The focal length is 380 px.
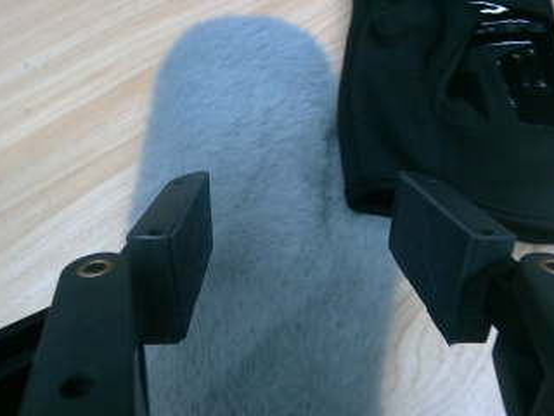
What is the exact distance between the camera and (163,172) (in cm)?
16.9

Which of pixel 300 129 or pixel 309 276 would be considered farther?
pixel 300 129

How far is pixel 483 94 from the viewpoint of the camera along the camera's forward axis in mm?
161

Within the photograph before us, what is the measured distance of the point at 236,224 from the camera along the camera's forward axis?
157 mm

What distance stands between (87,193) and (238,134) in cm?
7.2

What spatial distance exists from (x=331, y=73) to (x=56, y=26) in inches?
6.24

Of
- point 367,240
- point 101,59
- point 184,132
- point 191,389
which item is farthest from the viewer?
point 101,59

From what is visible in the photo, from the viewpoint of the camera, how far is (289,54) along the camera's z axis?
19.2 cm

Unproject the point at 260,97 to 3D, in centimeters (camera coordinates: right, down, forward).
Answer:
(-0.8, -5.3, 17.9)

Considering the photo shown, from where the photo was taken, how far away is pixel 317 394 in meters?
0.131

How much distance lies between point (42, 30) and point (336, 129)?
0.579ft

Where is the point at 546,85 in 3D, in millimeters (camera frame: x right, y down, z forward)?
(118, -54, 164)

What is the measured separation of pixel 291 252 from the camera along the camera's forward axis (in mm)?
153

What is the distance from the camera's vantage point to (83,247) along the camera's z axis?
0.156 metres

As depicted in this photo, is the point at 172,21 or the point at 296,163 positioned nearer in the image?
the point at 296,163

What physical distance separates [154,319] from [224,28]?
171mm

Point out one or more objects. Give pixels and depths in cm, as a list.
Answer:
- black glove [473,104]: 15.8 cm

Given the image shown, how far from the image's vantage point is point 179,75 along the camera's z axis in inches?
7.49
